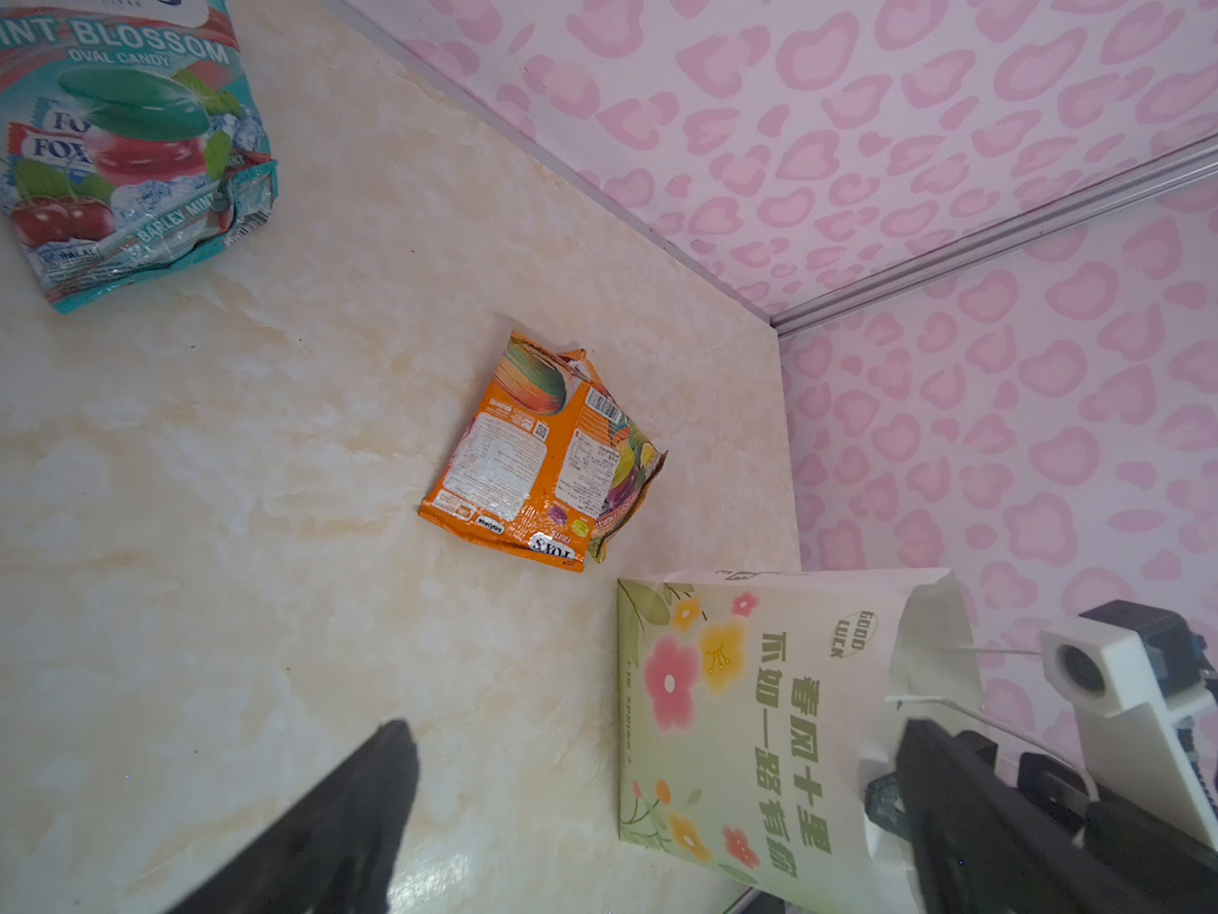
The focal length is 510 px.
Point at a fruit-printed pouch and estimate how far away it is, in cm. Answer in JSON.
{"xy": [554, 468], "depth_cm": 40.5}
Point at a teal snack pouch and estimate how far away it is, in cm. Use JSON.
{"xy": [103, 112], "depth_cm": 24.0}
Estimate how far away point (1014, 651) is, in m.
0.665
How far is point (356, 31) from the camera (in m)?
0.387
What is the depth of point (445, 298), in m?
0.404
